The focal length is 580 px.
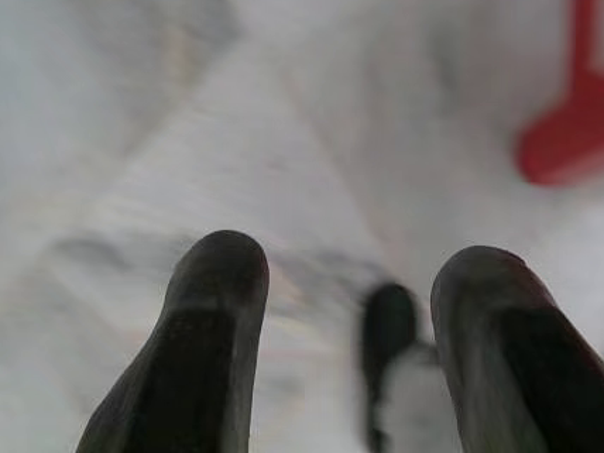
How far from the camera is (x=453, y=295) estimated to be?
0.10 metres

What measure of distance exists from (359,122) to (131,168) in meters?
0.26

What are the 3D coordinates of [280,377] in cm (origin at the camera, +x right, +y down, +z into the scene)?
(-2.5, 16.3, 60.6)

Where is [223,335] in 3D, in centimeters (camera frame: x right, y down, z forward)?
(-1.0, 1.4, 7.1)

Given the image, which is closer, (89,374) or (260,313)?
(260,313)

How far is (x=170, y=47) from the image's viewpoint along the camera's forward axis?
651mm

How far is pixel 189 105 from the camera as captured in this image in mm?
637

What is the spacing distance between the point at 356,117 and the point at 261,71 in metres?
0.12

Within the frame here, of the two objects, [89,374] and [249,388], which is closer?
[249,388]

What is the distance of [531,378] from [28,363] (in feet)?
2.17

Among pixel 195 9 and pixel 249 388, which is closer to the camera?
pixel 249 388

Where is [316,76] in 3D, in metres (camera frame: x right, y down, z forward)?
(0.015, -0.166, 0.636)

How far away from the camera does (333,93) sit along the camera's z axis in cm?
63.4

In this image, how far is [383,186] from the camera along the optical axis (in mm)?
624

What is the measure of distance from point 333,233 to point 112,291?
25.2cm

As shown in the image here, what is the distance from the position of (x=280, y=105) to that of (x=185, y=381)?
59.1cm

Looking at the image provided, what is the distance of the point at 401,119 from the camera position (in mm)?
631

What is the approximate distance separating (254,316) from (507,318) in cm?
3.8

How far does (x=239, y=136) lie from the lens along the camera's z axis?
2.069 ft

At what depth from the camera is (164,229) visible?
0.63 m

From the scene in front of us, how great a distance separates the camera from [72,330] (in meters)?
0.62
